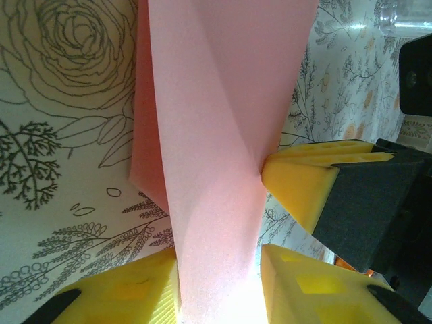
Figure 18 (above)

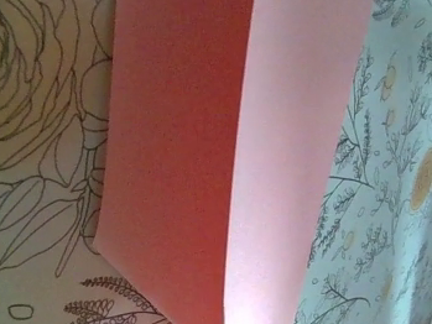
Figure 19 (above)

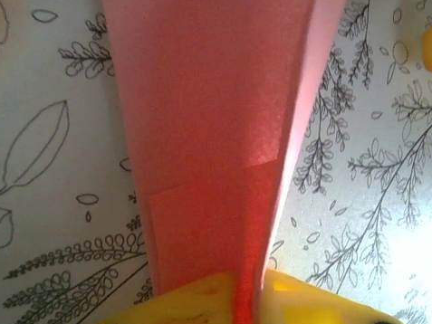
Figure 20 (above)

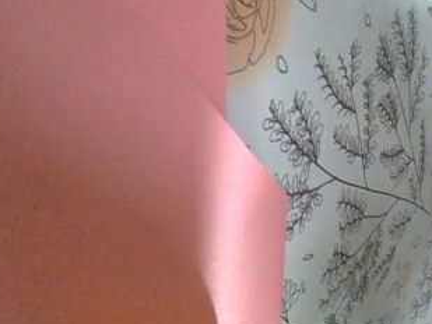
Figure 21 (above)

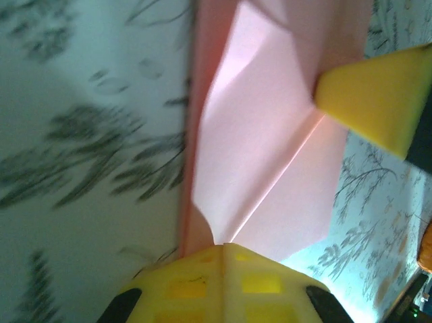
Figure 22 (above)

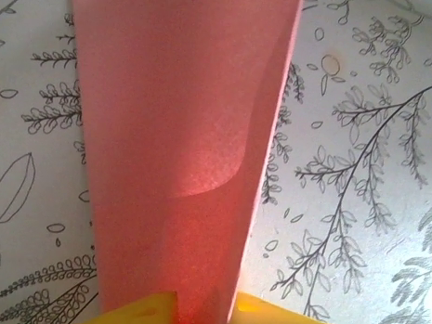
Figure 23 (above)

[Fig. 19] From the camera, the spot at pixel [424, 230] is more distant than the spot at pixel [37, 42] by 23.8 centimetres.
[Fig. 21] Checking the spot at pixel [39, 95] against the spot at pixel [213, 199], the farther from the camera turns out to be the spot at pixel [213, 199].
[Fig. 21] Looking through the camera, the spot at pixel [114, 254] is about 8.1 centimetres away.
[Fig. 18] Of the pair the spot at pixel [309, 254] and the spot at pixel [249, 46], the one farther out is the spot at pixel [309, 254].
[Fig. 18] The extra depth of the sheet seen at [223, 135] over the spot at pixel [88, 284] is 5.0 centimetres.
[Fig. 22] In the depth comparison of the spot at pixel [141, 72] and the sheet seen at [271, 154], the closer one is the spot at pixel [141, 72].
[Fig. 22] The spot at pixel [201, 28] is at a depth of 6.8 centimetres.
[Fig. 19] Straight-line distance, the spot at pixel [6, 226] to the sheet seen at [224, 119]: 4.0 centimetres.
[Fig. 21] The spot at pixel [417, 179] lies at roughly 18.6 centimetres from the camera.
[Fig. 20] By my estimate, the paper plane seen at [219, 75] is 8.8 centimetres from the camera.
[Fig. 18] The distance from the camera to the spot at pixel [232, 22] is 10.1 centimetres.
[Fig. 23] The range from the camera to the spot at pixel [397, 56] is 16.9 centimetres.
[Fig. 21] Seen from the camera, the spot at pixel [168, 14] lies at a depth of 8.6 centimetres.
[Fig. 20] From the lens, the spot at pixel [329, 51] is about 11.3 centimetres away.
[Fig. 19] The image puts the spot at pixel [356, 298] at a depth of 23.9 centimetres.
